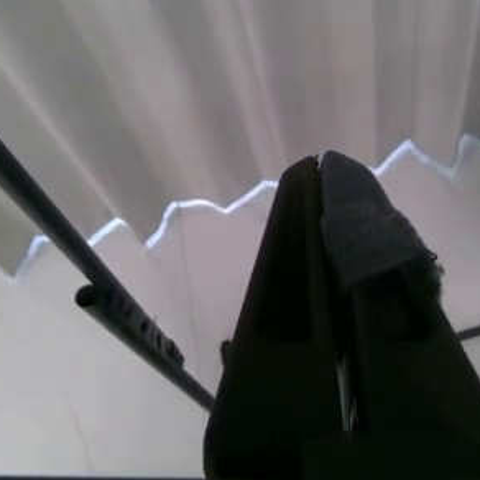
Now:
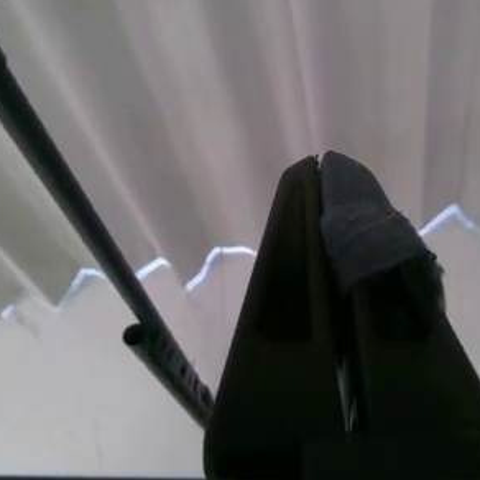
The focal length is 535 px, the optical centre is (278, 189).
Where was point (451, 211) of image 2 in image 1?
[405, 147]
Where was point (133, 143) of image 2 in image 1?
[73, 101]
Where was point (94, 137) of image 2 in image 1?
[29, 98]
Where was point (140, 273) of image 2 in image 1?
[96, 236]
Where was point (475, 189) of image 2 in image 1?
[427, 124]
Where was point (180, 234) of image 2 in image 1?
[134, 192]
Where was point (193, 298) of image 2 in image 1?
[154, 255]
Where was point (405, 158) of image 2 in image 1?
[355, 96]
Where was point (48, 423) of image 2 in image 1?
[18, 394]
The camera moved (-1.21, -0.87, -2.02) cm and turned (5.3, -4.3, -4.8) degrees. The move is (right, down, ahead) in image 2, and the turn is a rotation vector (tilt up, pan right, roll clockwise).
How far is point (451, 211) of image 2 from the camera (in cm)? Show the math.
Match in image 1: (405, 147)
Lens distortion: small
Without the rotation = (405, 147) rotated by (-5.3, 4.3, 4.8) degrees = (449, 209)
Disparity in x = 449 - 451 = -2 px, too small to triangulate
Estimated depth ≈ 144.3 cm
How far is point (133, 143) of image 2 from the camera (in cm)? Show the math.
Match in image 1: (73, 101)
Lens distortion: small
Without the rotation = (73, 101) rotated by (-5.3, 4.3, 4.8) degrees = (126, 138)
Disparity in x = 126 - 133 = -7 px, too small to triangulate
Estimated depth ≈ 114.3 cm
